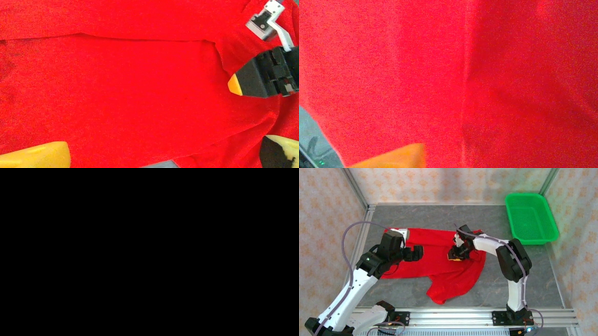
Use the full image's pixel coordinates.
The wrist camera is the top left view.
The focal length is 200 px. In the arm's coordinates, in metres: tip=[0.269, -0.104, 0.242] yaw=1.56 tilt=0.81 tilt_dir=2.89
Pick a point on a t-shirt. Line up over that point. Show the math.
T-shirt: pixel (128, 102)
Where the gripper would land: (129, 142)
Offset right in the image: about -0.005 m
Offset up in the image: about 0.060 m
Image right, in the arm's axes = (cos(yaw), sin(yaw)) = (cos(1.56), sin(1.56)) = (0.011, 1.000)
Image up, in the arm's axes = (-sin(yaw), cos(yaw)) = (-1.000, 0.011)
Move = offset right * image right + offset up * image up = -0.005 * (0.011, 1.000) + 0.060 * (-1.000, 0.011) = (-0.060, -0.004) m
Target = tip + move = (0.269, -0.104) + (-0.060, -0.004) = (0.209, -0.108) m
Distance to move = sqrt((-0.060)^2 + (-0.004)^2) = 0.060 m
Already lined up (within 0.02 m)? 0.060 >= 0.02, so no
